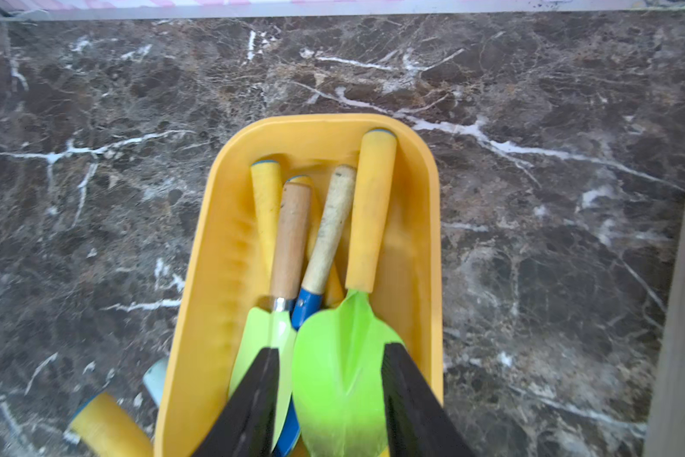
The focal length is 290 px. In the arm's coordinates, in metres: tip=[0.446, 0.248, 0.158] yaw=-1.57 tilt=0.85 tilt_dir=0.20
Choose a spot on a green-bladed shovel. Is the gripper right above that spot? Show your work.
Green-bladed shovel: at (340, 365)
Spot straight below the gripper: (356, 344)
Gap right in the picture ≈ -0.010 m
Gap up in the picture ≈ -0.011 m
Picture right, in the arm's axes = (cos(yaw), sin(yaw)) = (cos(-1.57), sin(-1.57)) = (0.001, -1.000)
Picture up, in the arm's axes = (-sin(yaw), cos(yaw)) = (1.000, 0.001)
Move = gap right × picture right + gap up × picture up = -0.010 × (0.001, -1.000) + (-0.011) × (1.000, 0.001) = (-0.011, 0.010) m
New position = tip + move = (0.446, 0.248) + (-0.011, 0.010) = (0.435, 0.258) m
Length of the move = √((-0.011)² + 0.010²) = 0.015 m
Lined up (within 0.02 m)? 0.015 < 0.02, so yes
